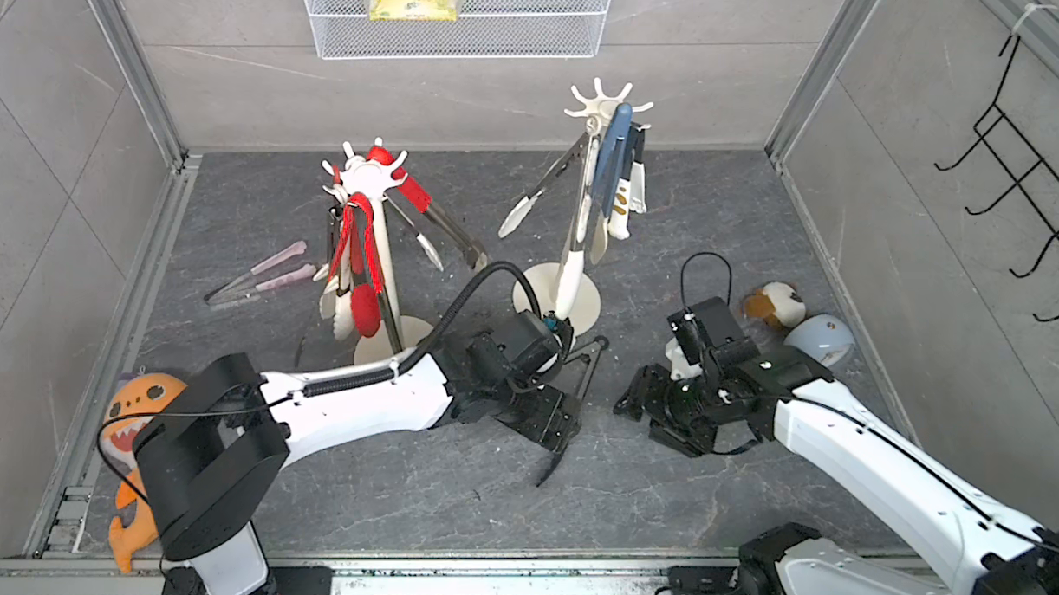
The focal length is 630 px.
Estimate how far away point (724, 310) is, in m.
0.677
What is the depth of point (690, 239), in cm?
110.2
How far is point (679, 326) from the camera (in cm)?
69.7
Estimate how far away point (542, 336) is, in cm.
64.2
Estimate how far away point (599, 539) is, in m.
0.799
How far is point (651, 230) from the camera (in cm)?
111.5
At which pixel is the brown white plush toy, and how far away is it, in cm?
(778, 301), 99.0 cm
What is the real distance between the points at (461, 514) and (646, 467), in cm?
25.8
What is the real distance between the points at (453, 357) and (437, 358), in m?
0.020
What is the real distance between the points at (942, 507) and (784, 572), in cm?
23.2
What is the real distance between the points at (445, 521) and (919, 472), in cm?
53.4
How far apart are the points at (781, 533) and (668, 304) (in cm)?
38.7
